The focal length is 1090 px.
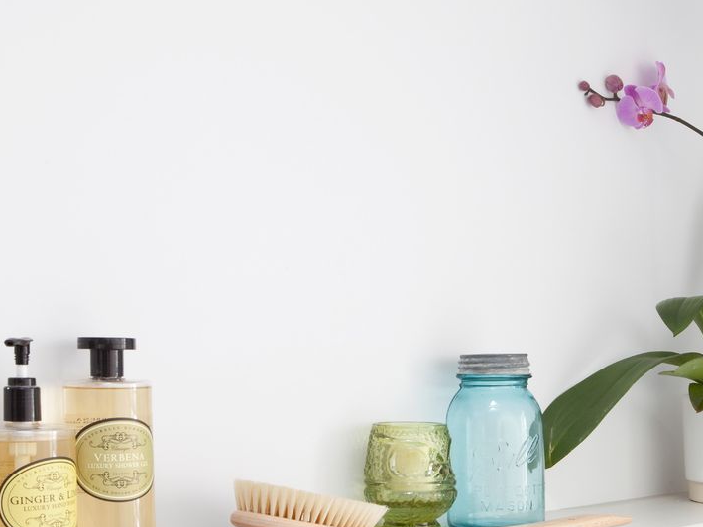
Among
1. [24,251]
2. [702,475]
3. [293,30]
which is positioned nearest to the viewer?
[24,251]

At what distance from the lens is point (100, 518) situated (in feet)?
2.76

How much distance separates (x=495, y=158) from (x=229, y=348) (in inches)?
15.5

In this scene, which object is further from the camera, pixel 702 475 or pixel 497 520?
pixel 702 475

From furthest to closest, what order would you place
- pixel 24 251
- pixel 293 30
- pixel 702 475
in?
1. pixel 702 475
2. pixel 293 30
3. pixel 24 251

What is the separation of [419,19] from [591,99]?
268mm

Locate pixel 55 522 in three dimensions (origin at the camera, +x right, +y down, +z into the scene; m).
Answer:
(-0.21, 0.18, 0.79)

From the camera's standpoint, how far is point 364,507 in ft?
2.98

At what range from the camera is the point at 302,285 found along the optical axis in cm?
103

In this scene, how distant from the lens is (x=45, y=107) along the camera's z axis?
0.89 meters

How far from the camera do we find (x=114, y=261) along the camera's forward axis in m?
0.92

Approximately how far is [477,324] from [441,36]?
0.31 meters

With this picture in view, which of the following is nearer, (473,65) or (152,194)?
(152,194)

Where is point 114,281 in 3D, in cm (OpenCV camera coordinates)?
(-19, 1, 92)

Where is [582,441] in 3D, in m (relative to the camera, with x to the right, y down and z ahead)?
(0.25, 0.19, 1.17)

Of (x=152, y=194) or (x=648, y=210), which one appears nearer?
(x=152, y=194)

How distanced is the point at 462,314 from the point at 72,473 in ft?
1.56

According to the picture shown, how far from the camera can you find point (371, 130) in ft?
3.56

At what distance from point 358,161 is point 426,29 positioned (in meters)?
0.17

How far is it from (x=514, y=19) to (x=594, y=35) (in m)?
0.14

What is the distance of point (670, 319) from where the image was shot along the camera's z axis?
1.20 m

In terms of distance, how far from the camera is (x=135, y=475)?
84 cm

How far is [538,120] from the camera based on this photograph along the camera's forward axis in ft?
4.07
